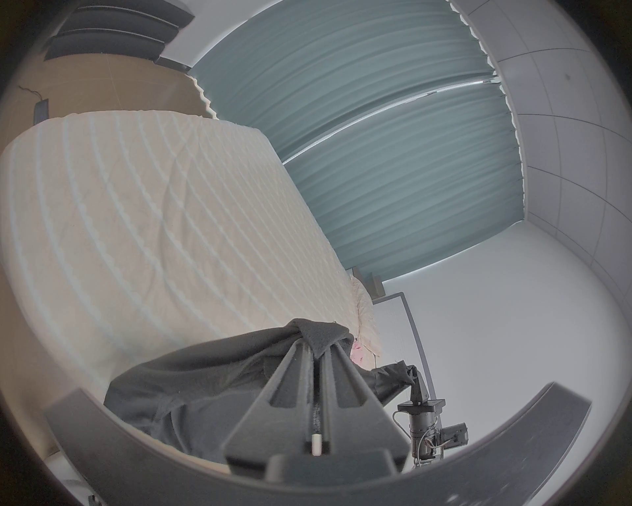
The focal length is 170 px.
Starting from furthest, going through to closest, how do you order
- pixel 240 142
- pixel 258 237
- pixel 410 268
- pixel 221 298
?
1. pixel 410 268
2. pixel 240 142
3. pixel 258 237
4. pixel 221 298

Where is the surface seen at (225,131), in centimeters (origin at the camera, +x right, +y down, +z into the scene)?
(-43.7, -59.1, 66.1)

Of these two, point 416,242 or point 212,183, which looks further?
point 416,242

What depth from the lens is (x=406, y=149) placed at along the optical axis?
4.255 ft

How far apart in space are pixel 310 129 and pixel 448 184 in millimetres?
1449

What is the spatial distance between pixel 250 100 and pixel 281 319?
1853mm

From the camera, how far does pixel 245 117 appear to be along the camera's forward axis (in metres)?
1.300

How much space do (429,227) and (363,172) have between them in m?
0.957

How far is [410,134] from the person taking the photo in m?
1.222

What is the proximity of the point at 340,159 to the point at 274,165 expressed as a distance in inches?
26.50

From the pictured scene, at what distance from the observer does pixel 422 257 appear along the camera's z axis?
1876 millimetres

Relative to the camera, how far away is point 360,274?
209.5 cm

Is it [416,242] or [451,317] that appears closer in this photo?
[451,317]

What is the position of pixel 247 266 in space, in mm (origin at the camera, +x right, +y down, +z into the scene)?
(-218, 43, 524)

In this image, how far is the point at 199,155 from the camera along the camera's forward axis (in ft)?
1.557

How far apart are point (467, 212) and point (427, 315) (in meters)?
1.229

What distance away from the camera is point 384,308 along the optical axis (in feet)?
5.615

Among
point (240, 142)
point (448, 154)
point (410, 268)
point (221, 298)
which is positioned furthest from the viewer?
point (410, 268)

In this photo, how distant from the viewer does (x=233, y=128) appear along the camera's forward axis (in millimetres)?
732

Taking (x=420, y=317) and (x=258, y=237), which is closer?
(x=258, y=237)

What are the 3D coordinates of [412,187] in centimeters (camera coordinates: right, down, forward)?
(94.9, -63.6, 147.1)

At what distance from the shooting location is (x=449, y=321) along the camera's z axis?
123.1 cm

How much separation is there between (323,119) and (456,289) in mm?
2078
